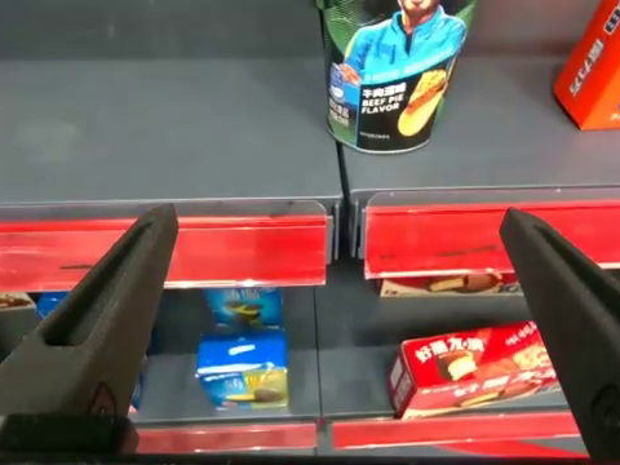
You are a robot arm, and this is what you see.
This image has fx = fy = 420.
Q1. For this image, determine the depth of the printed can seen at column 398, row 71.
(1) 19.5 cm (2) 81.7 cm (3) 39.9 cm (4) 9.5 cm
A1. (1)

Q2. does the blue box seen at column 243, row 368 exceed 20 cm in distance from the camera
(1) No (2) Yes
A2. (2)

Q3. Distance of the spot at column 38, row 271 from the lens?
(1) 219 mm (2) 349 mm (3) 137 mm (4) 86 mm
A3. (1)

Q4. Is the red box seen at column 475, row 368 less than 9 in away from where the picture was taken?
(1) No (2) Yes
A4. (1)

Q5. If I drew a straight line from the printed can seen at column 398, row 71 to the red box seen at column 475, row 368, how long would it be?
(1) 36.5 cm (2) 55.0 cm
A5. (1)

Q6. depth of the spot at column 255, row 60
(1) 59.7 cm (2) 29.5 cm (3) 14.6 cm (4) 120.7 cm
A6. (2)

